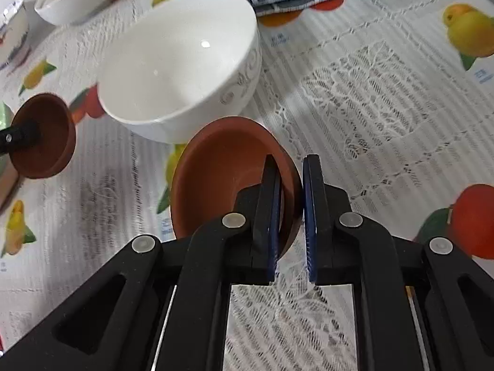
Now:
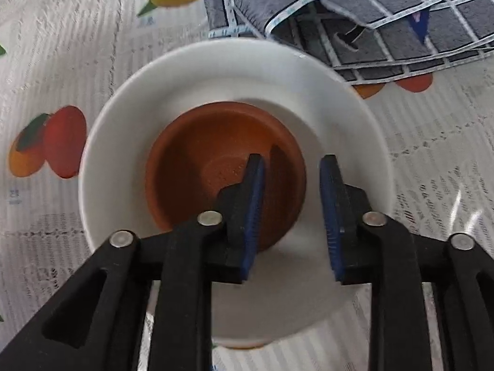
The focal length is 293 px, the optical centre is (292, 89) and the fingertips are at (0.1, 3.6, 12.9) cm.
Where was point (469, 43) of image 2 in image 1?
out of view
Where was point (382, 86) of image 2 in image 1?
[300, 12]
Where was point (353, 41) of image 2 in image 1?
out of view
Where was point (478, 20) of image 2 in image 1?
out of view
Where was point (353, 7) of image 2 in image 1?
out of view
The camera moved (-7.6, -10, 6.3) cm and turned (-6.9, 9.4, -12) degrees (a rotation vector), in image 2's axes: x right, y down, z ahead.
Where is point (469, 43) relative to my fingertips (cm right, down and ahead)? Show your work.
Same point in image 1: out of view, so can't triangulate
Depth by eye ≈ 18.5 cm
Right of the camera ≈ 13.1 cm
Down from the camera ≈ -3.4 cm
Offset = (right, down, depth) - fingertips = (13.1, -3.4, 18.5) - (0.1, 3.6, 12.9) = (13.0, -7.0, 5.6) cm
Between the fingers? no
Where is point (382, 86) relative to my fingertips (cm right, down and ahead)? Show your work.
Same point in image 1: (300, 12)
Lens distortion: small
Corrected for the turn = (300, 12) rotated by (6.9, -9.4, 12) degrees = (272, -29)
Shift in y = -29 - 86 = -115 px
Pixels from centre = -29 - 89 = -118 px
Depth = (focal length × move down - pixels from centre × move ahead) / shift = (293 × (-10) - (-118) × 6.3) / (-115) = (-2930 - (-743.4)) / (-115) = -2186.6 / (-115) = 19.0 cm
Right of the camera ≈ 6.1 cm
Down from the camera ≈ -0.2 cm
Offset = (right, down, depth) - fingertips = (6.1, -0.2, 19.0) - (0.1, 3.6, 12.9) = (6.0, -3.8, 6.1) cm
Between the fingers? no
